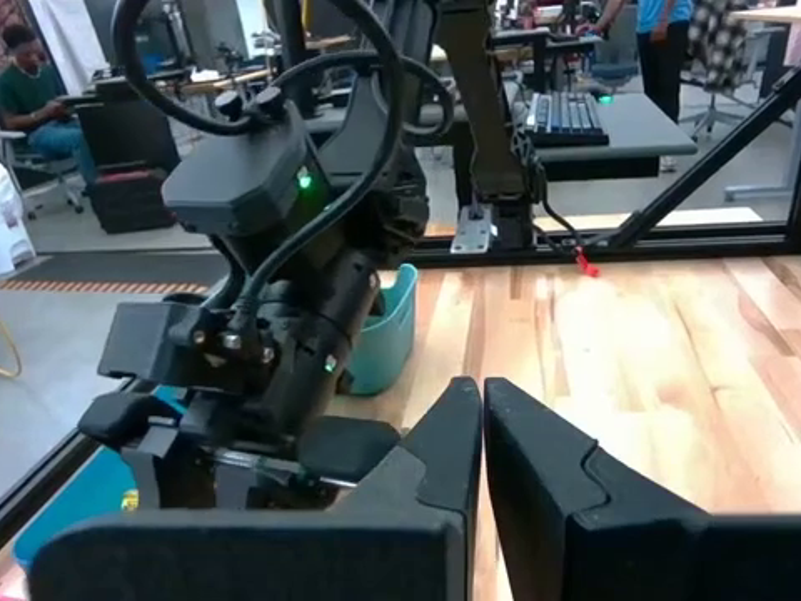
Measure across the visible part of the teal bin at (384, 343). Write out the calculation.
Real size ≈ 12.7 cm
Edge pixels: (359, 395), (418, 277)
Size in pixels = √((418 - 359)² + (395 - 277)²) = 132 px
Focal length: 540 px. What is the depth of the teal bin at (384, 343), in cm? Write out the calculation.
Distance = focal length × real size / size in pixels = 540 × 12.7 / 132 = 52.0 cm
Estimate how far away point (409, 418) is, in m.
0.474
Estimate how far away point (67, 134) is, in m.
3.836
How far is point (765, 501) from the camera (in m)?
0.357
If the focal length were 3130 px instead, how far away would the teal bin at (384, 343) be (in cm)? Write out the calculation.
Distance = focal length × real size / size in pixels = 3130 × 12.7 / 132 = 301.1 cm
